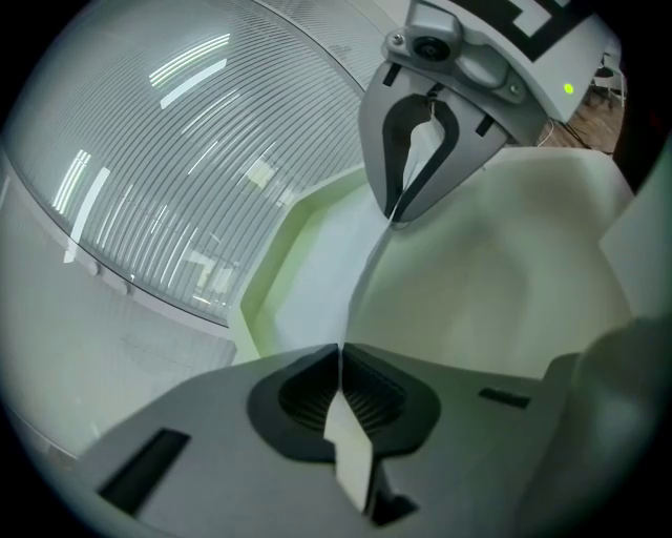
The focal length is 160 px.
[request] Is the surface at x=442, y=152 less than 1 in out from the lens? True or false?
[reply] False.
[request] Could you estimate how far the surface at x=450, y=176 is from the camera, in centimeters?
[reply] 8.2 cm.
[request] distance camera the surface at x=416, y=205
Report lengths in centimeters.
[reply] 10.7 cm.
